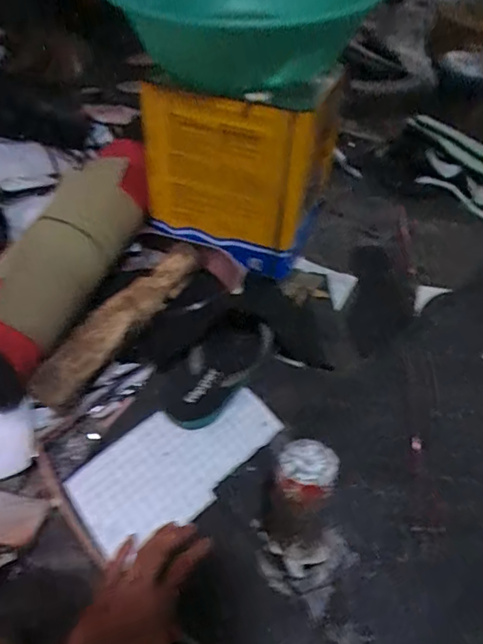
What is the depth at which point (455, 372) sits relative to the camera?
0.641m

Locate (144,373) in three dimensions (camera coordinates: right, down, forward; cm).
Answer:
(-12.9, 6.9, 64.3)

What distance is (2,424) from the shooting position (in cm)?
57.4

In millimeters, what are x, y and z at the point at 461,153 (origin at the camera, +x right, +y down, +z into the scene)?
(422, -323, 930)

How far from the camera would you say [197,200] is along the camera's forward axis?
693mm

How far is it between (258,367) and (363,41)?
111.1 centimetres

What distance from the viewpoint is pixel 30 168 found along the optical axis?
0.855 metres

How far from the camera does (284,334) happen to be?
2.159 feet

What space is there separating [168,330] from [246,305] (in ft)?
0.369

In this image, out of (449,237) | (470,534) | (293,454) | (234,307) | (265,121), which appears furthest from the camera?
(449,237)

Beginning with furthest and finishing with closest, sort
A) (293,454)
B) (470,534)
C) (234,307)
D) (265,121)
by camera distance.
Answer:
1. (234,307)
2. (265,121)
3. (470,534)
4. (293,454)

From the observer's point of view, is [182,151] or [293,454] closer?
[293,454]

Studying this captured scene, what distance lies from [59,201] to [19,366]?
12.03 inches

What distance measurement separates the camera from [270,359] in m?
0.631

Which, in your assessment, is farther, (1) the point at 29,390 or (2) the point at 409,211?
(2) the point at 409,211

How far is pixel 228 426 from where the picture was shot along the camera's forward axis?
1.911 ft

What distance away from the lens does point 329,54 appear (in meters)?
0.610

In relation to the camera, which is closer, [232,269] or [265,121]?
[265,121]

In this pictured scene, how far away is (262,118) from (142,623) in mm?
551

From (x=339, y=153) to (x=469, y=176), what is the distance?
255 mm

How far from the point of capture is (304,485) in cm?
37.8

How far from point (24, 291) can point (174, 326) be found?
0.195 m

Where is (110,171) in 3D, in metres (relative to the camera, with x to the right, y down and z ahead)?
(-0.197, -0.227, 0.730)
